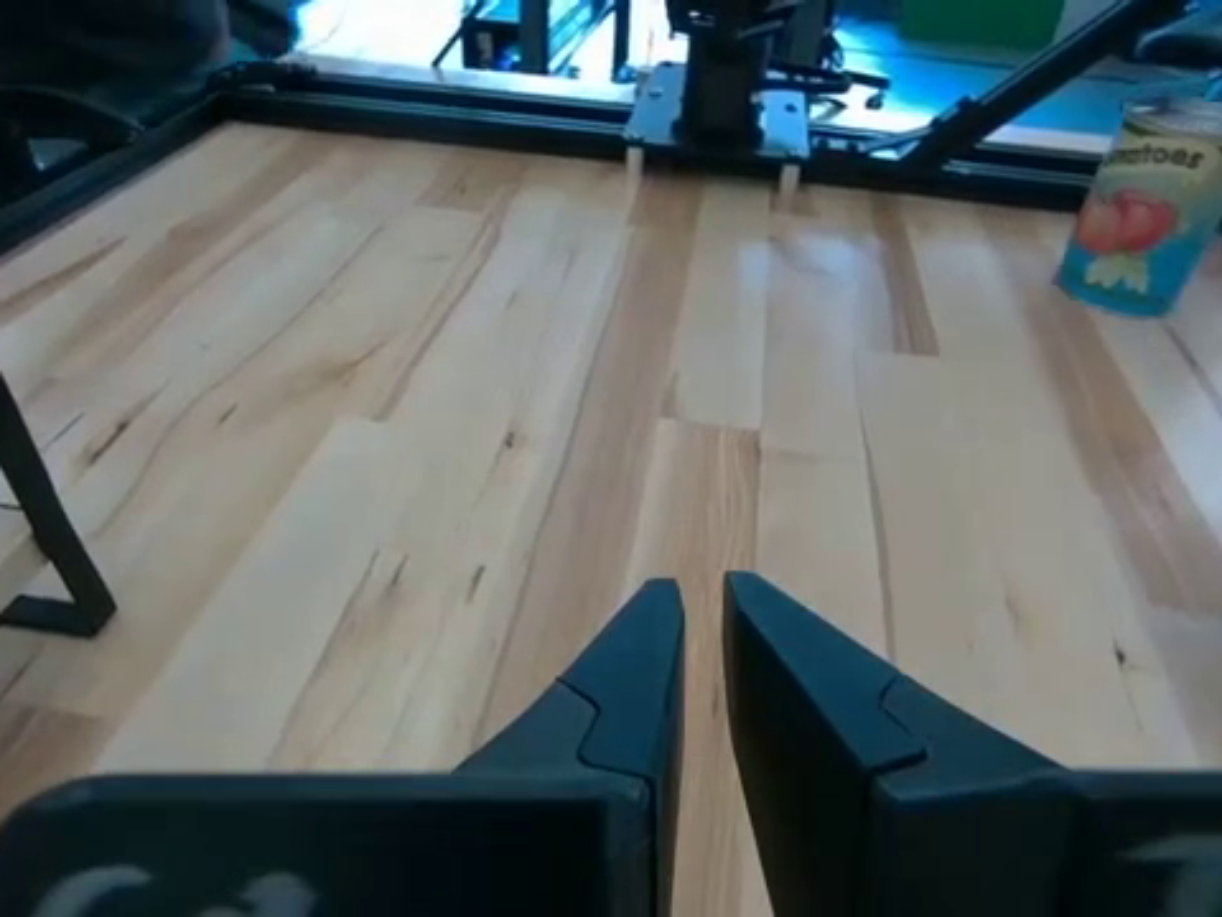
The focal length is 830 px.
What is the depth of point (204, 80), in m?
0.608
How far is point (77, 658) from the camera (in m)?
0.250
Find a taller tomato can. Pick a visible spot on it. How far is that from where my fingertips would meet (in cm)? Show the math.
Where the fingertips would meet: at (697, 611), depth ~ 11.0 cm
Taller tomato can: at (1164, 197), depth ~ 42.9 cm
Forward = object depth - fingertip depth = 42.9 - 11.0 = 31.9 cm
Right of the fingertips ~ 27.5 cm
Down from the fingertips ~ -16.1 cm
Distance = sqrt(forward**2 + right**2 + down**2) = sqrt(31.9**2 + 27.5**2 + (-16.1)**2) = 45.1 cm
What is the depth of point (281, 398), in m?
0.355
